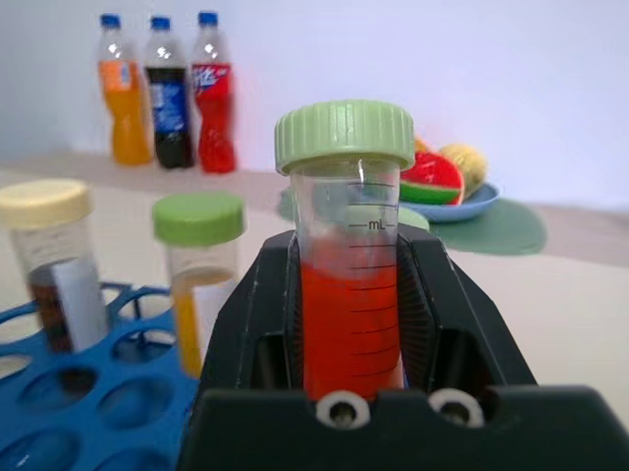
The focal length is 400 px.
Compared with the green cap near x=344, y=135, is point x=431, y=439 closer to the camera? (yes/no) yes
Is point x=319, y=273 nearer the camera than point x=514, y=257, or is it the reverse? point x=319, y=273
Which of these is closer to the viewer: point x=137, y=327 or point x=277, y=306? point x=277, y=306
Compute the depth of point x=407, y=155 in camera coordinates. approximately 85 millimeters
